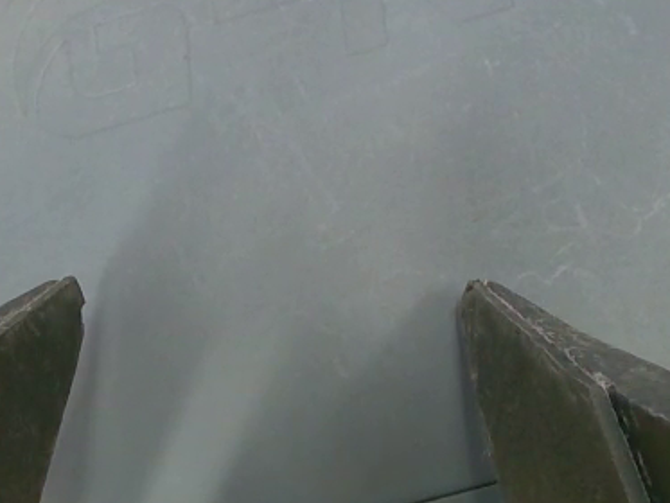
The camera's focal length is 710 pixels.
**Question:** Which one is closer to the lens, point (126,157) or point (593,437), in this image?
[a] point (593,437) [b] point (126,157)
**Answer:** a

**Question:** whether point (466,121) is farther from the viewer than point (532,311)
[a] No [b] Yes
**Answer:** b

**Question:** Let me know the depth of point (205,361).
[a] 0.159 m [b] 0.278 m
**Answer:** a

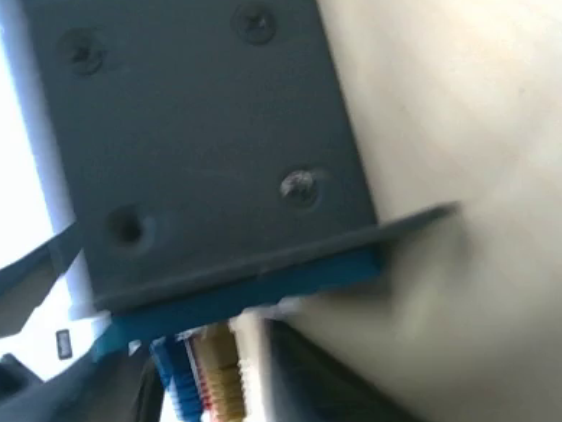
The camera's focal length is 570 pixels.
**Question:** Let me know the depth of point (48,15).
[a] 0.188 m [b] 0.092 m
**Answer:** b

